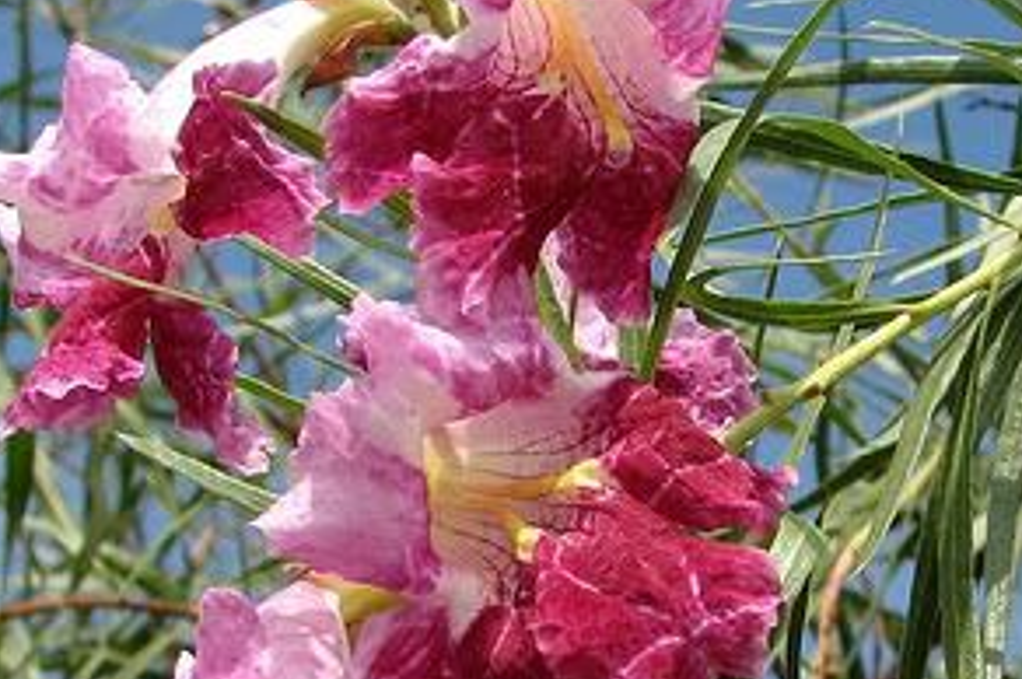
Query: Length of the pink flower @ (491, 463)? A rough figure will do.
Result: about 0.05 m
